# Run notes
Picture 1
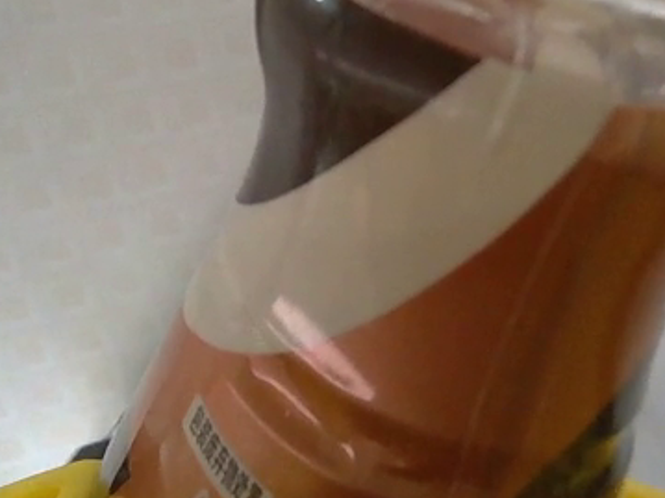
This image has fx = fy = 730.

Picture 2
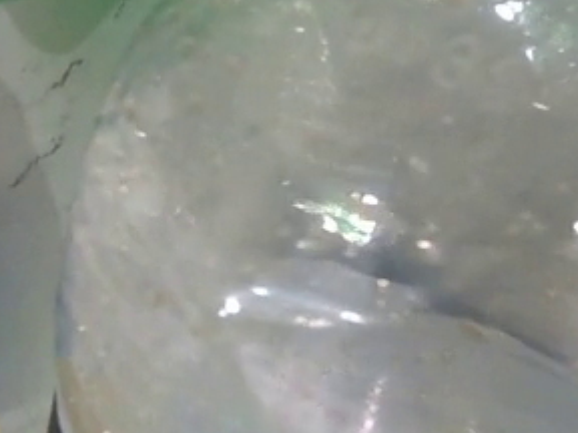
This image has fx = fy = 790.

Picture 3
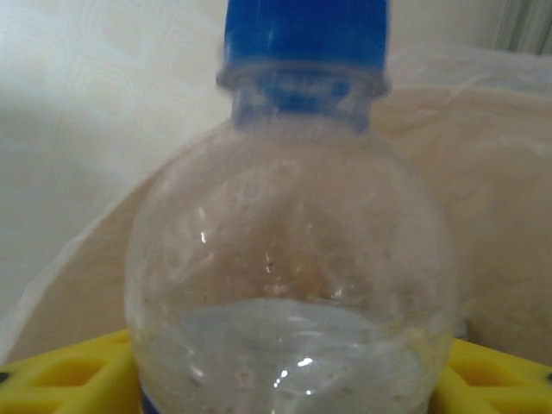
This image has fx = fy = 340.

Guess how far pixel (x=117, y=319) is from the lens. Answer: around 6.0 inches
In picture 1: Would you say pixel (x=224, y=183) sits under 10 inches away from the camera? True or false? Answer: false
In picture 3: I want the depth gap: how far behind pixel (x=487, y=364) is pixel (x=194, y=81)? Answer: around 7.2 inches
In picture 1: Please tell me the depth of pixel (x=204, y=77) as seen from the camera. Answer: around 24.4 inches
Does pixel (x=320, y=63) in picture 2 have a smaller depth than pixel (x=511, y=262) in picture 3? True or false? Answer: true
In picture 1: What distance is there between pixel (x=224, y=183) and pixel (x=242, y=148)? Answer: around 1.4 inches
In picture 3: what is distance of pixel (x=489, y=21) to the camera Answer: around 11.5 inches
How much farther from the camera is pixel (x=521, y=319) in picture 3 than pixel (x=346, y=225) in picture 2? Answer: 6.1 inches
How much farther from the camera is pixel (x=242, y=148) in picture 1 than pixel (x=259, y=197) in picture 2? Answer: 23.0 inches
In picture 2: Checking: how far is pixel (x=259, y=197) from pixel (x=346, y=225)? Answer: around 0.3 inches
